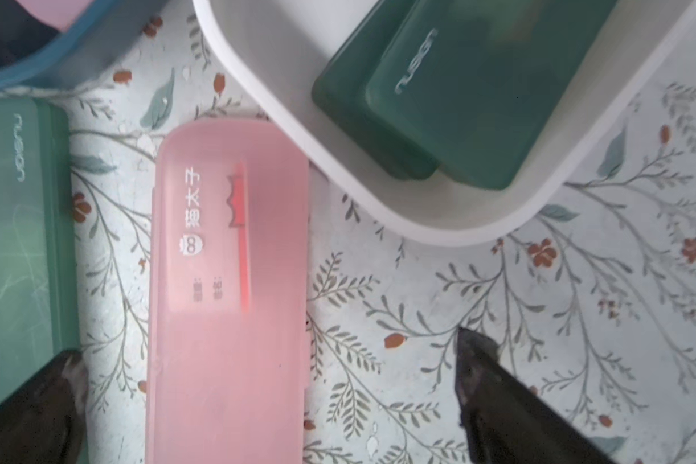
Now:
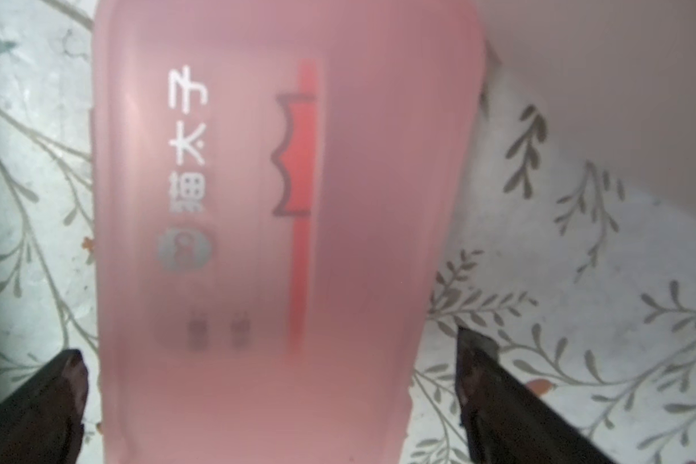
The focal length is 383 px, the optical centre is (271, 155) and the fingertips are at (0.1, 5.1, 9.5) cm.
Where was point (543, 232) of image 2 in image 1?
[371, 239]
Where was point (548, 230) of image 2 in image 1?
[373, 238]
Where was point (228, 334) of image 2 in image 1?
[212, 289]
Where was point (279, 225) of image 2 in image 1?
[231, 231]
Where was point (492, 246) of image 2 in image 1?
[347, 249]
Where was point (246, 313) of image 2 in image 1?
[220, 278]
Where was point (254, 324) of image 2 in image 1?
[224, 284]
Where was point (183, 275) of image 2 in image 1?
[191, 258]
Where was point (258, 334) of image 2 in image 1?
[226, 289]
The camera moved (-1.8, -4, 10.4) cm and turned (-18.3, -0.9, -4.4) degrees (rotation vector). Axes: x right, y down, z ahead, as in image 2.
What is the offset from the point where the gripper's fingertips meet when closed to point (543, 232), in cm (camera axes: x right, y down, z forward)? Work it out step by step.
In image 1: (371, 239)
Lens distortion: small
Without the rotation = (371, 239) rotated by (18.3, 0.9, 4.4) degrees = (373, 123)
Shift in x = 373 − 543 = -170 px
Pixels from centre = 373 − 271 = 102 px
Depth = (focal length × move right − pixels from centre × move ahead) / shift = (383 × (-1.8) − 102 × 10.4) / (-170) = (-689.4 − 1060.8) / (-170) = -1750.2 / (-170) = 10.3 cm
Right of the camera ≈ 7.3 cm
Down from the camera ≈ 1.9 cm
From the fingertips = (right, down, depth) − fingertips = (7.3, 1.9, 10.3) − (0.1, 5.1, 9.5) = (7.2, -3.2, 0.8) cm
Between the fingers? no
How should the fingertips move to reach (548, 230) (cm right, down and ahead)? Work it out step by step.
In image 1: (373, 238)
Lens distortion: small
Without the rotation = (373, 238) rotated by (18.3, 0.9, 4.4) degrees = (375, 122)
Shift in x = 375 − 548 = -173 px
Pixels from centre = 375 − 271 = 104 px
Depth = (focal length × move right − pixels from centre × move ahead) / shift = (383 × (-1.8) − 104 × 10.4) / (-173) = (-689.4 − 1081.6) / (-173) = -1771 / (-173) = 10.2 cm
Right of the camera = (x − centre x) × depth / focal length = (548 − 271) × 10.2 / 383 = 7.4 cm
Down from the camera = (y − centre y) × depth / focal length = (230 − 155) × 10.2 / 383 = 2.0 cm
From the fingertips = (right, down, depth) − fingertips = (7.4, 2.0, 10.2) − (0.1, 5.1, 9.5) = (7.3, -3.1, 0.7) cm
Between the fingers? no
